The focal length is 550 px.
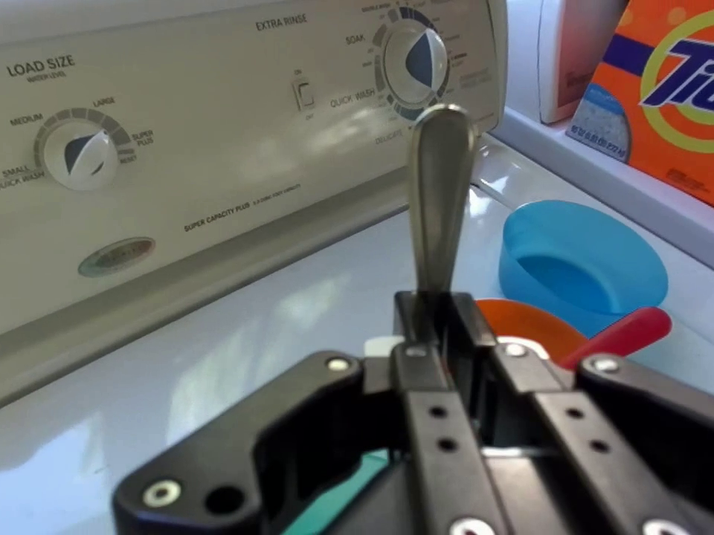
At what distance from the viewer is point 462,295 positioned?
16.4cm

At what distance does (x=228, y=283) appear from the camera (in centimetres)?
40.1

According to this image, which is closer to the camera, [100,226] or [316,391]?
[316,391]

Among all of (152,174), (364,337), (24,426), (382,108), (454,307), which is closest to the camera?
(454,307)

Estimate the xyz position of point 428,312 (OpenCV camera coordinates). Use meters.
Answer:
(0.020, 0.013, 0.155)

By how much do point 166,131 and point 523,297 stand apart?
0.882 feet

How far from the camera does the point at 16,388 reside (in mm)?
314

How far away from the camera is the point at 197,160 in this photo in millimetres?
361

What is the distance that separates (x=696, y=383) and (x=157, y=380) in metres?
0.374

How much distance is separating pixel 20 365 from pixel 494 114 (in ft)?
1.557

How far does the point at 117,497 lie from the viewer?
0.260 feet

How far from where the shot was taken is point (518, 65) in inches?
25.06

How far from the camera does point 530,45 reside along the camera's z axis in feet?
2.049

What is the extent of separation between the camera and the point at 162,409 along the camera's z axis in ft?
1.051

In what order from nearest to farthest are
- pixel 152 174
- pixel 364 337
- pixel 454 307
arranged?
pixel 454 307 → pixel 152 174 → pixel 364 337

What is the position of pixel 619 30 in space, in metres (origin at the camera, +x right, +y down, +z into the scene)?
(0.259, -0.234, 0.554)

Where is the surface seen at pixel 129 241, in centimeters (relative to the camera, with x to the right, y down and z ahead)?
(-14.6, -1.7, 34.5)

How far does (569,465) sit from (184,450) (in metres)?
0.063

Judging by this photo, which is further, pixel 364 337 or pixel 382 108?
pixel 382 108

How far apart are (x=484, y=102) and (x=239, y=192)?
0.286 meters

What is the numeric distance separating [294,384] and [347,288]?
30.8 centimetres

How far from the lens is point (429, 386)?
108mm

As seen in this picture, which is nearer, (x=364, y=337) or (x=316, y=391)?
(x=316, y=391)
